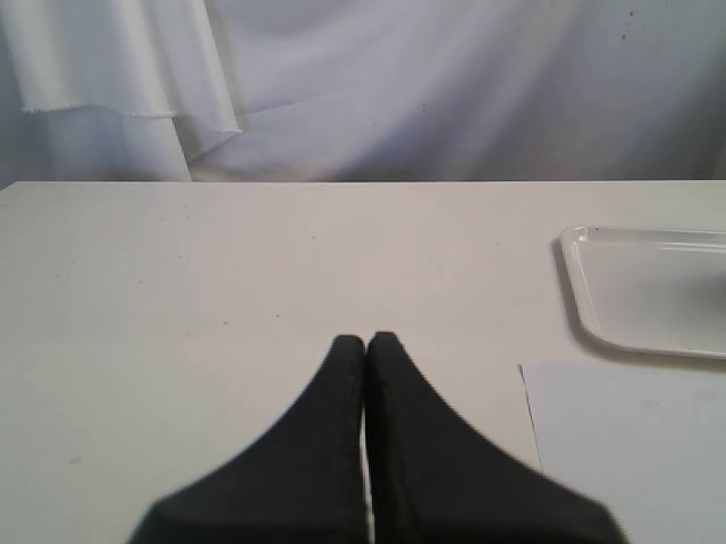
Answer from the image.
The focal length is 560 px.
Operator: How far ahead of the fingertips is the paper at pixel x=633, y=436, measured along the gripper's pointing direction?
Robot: Something like 19.3 cm.
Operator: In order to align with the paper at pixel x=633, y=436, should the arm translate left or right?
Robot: For the paper at pixel x=633, y=436, it's right.
